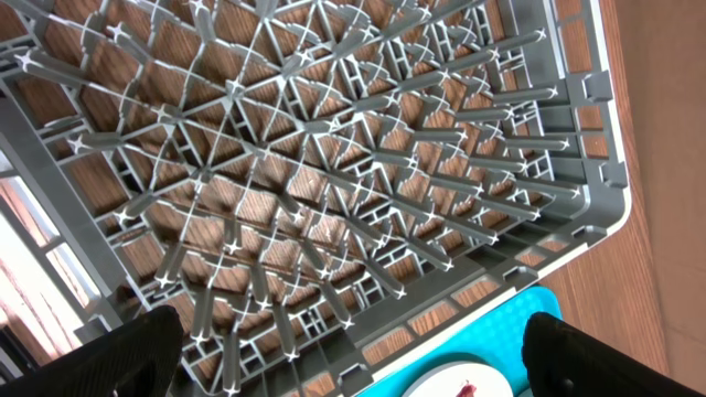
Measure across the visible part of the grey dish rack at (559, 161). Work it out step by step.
Physical span ≈ 52.7 cm
Opposite edges: (36, 197), (630, 197)
Apparent span = 630 - 36 = 594 px
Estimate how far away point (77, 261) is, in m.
0.260
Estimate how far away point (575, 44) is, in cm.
37.1
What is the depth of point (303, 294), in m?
0.379
